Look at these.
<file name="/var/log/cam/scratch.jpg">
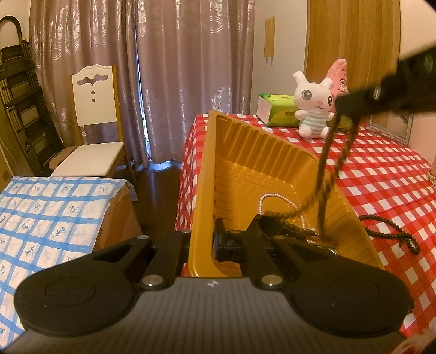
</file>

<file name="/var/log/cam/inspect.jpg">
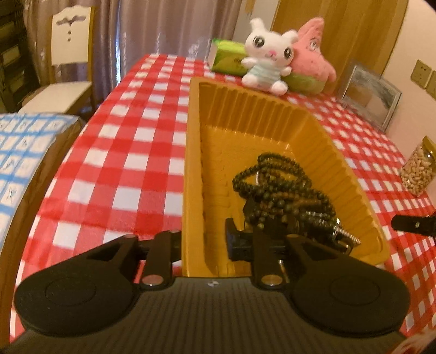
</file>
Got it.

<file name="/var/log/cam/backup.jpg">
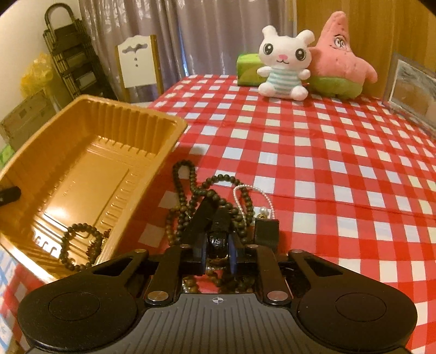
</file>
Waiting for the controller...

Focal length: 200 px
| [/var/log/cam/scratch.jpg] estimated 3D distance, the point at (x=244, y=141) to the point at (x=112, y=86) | 1090 millimeters |
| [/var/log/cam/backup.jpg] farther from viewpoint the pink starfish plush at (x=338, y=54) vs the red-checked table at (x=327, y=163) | the pink starfish plush |
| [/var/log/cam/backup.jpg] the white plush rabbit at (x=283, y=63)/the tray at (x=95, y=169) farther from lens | the white plush rabbit |
